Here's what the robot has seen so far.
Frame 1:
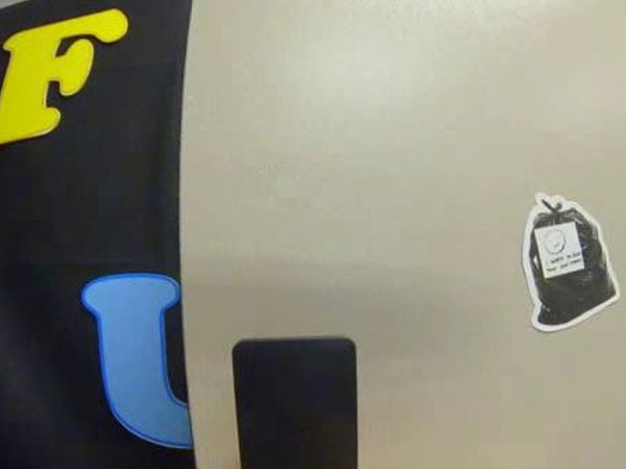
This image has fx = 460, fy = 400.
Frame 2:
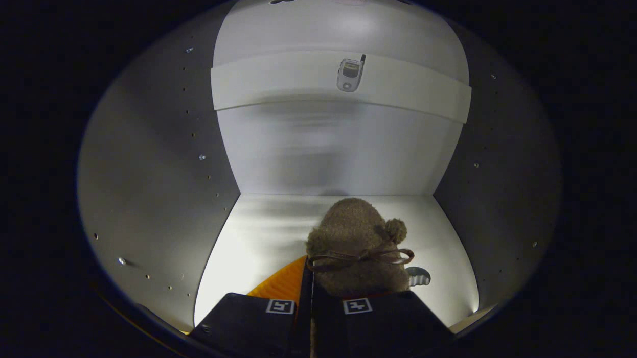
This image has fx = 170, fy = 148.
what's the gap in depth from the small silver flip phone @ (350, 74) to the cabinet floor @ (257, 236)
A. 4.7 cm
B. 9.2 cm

A. 4.7 cm

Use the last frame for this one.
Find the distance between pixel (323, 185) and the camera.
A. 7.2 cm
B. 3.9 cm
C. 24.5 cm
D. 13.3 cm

C. 24.5 cm

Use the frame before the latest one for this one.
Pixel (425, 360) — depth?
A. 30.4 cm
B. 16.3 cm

B. 16.3 cm

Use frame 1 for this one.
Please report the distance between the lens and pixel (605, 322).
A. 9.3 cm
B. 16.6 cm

B. 16.6 cm

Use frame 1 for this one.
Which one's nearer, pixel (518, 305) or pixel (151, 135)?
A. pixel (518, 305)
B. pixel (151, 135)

A. pixel (518, 305)

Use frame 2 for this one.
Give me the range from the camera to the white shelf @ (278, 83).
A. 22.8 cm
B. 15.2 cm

B. 15.2 cm

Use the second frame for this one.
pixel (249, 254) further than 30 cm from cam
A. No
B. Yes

A. No

